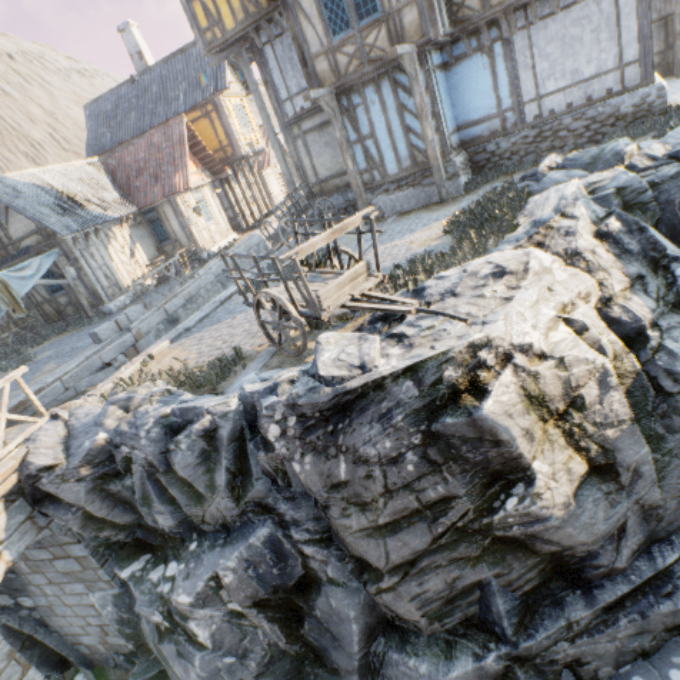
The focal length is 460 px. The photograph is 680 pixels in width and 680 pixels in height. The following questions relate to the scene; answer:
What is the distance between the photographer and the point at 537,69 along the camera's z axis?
44.8 feet

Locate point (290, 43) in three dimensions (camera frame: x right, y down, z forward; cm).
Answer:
(-174, -1001, 1648)

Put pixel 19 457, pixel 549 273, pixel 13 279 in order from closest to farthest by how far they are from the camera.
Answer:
pixel 549 273, pixel 19 457, pixel 13 279

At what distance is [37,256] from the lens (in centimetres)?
1758

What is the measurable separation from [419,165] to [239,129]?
51.4ft

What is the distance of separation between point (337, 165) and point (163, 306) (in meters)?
8.35

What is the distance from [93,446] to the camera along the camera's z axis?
279 inches

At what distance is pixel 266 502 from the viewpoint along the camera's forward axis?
21.2ft

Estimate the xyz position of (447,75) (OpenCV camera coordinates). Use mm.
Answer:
(3178, -7838, 14609)

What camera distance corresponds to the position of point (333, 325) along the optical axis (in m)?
8.19

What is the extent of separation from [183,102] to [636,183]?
23848 millimetres

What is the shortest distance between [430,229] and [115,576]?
10.7 m

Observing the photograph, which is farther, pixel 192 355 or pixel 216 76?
pixel 216 76

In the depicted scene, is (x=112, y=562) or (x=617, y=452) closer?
(x=617, y=452)

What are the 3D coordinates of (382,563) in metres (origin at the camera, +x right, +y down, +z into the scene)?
(0.55, 2.98, 5.85)

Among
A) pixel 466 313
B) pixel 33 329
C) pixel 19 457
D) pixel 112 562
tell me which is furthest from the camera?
pixel 33 329

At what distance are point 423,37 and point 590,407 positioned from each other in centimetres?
1128

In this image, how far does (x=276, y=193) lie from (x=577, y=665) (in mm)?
37845

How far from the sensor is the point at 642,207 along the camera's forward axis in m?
8.94

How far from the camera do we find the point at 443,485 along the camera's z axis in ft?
18.5

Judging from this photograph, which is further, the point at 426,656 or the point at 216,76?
the point at 216,76

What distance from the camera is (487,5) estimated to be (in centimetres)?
1296

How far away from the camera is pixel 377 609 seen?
263 inches
